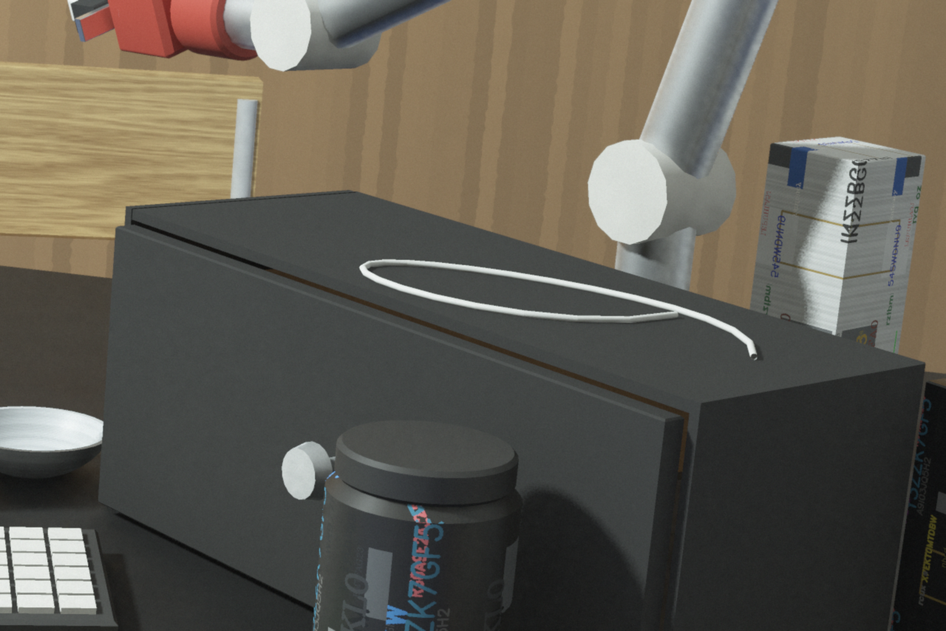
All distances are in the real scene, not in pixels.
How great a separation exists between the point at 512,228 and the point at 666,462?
3.532 meters

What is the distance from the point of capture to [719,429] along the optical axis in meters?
1.006

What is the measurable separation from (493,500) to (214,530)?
27.6 cm

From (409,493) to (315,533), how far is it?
0.664 feet

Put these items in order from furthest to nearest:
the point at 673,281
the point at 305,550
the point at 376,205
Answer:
the point at 673,281 > the point at 376,205 > the point at 305,550

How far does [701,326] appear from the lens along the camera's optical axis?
1.130 metres

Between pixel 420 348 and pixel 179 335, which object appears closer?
pixel 420 348

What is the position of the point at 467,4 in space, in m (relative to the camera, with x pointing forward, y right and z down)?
(4.398, -0.010, -0.562)

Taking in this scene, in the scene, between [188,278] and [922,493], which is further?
[188,278]

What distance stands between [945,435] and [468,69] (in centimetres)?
336.5

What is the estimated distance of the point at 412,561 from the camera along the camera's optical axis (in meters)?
0.972

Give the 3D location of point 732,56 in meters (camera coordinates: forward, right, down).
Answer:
(1.408, 0.150, -0.150)

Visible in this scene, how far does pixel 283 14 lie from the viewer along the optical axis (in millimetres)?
1637

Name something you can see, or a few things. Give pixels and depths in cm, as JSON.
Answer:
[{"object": "bowl", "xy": [46, 441], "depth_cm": 138.9}]

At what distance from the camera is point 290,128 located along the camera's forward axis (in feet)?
14.353

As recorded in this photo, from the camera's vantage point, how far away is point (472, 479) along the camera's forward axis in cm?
97.3

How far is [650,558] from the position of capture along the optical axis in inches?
39.66

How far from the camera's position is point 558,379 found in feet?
3.412
